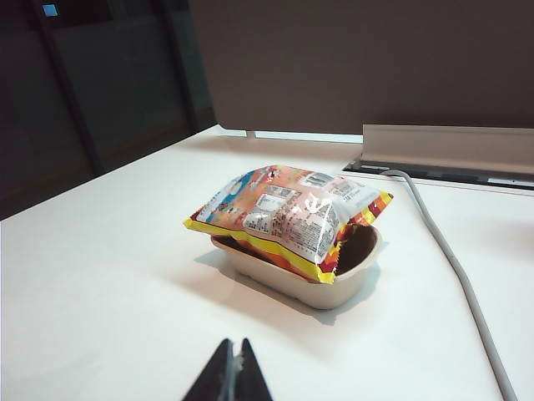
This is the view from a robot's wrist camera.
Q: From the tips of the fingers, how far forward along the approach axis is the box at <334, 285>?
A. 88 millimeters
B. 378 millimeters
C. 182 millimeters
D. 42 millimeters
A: C
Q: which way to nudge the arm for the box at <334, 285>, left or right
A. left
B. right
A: B
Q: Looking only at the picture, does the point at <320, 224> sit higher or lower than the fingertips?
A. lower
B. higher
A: B
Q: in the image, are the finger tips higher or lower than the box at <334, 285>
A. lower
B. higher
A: A
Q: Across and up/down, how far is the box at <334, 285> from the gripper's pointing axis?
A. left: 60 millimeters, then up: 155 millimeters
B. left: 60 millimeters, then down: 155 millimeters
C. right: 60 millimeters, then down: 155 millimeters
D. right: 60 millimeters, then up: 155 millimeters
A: C
